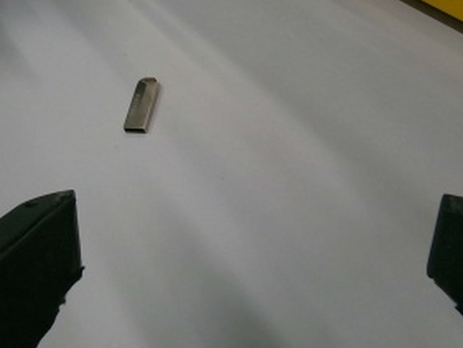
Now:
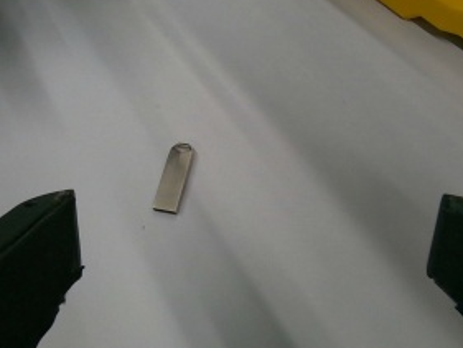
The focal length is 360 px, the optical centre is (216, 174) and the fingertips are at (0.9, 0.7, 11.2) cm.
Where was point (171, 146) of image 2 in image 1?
[138, 80]
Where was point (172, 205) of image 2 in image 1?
[141, 124]
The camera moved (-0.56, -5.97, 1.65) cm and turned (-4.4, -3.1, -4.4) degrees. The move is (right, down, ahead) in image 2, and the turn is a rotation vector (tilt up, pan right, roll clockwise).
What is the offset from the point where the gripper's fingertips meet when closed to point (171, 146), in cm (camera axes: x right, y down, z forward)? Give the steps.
Match in image 1: (138, 80)
Lens distortion: small
Without the rotation = (138, 80) rotated by (4.4, 3.1, 4.4) degrees = (165, 46)
Disparity in y = 46 - 146 = -100 px
Pixels from centre = 46 - 174 = -128 px
Depth = (focal length × move down - pixels from centre × move ahead) / disparity = (360 × (-5.97) - (-128) × 1.65) / (-100) = (-2149.2 - (-211.2)) / (-100) = -1938 / (-100) = 19.4 cm
Right of the camera = (x - centre x) × depth / focal length = (171 - 216) × 19.4 / 360 = -2.4 cm
Down from the camera = (y - centre y) × depth / focal length = (146 - 174) × 19.4 / 360 = -1.5 cm
Offset = (right, down, depth) - fingertips = (-2.4, -1.5, 19.4) - (0.9, 0.7, 11.2) = (-3.3, -2.2, 8.2) cm
Would the fingertips close on that exact spot? no
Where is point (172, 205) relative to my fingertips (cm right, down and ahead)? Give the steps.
Match in image 1: (141, 124)
Lens distortion: small
Without the rotation = (141, 124) rotated by (4.4, 3.1, 4.4) degrees = (165, 91)
Disparity in y = 91 - 205 = -114 px
Pixels from centre = 91 - 174 = -83 px
Depth = (focal length × move down - pixels from centre × move ahead) / disparity = (360 × (-5.97) - (-83) × 1.65) / (-114) = (-2149.2 - (-136.95)) / (-114) = -2012.25 / (-114) = 17.7 cm
Right of the camera = (x - centre x) × depth / focal length = (172 - 216) × 17.7 / 360 = -2.2 cm
Down from the camera = (y - centre y) × depth / focal length = (205 - 174) × 17.7 / 360 = 1.5 cm
Offset = (right, down, depth) - fingertips = (-2.2, 1.5, 17.7) - (0.9, 0.7, 11.2) = (-3.1, 0.8, 6.5) cm
Would the fingertips close on that exact spot? no
